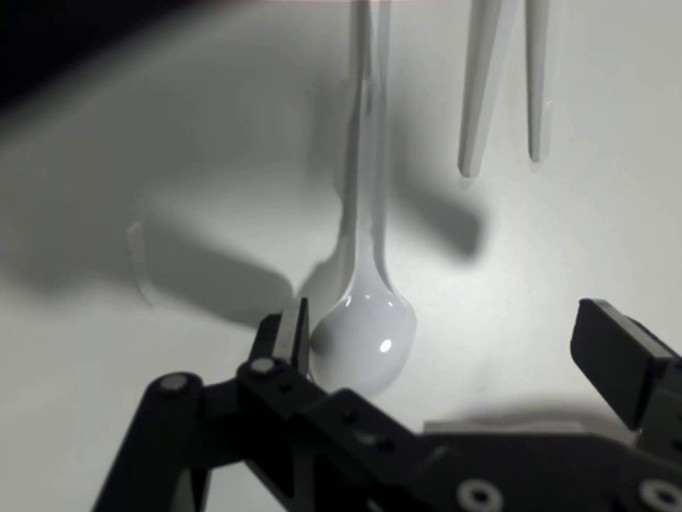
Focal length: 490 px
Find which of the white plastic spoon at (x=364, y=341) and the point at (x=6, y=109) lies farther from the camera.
the white plastic spoon at (x=364, y=341)
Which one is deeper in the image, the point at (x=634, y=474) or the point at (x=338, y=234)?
the point at (x=338, y=234)
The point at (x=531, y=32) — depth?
14.7 centimetres
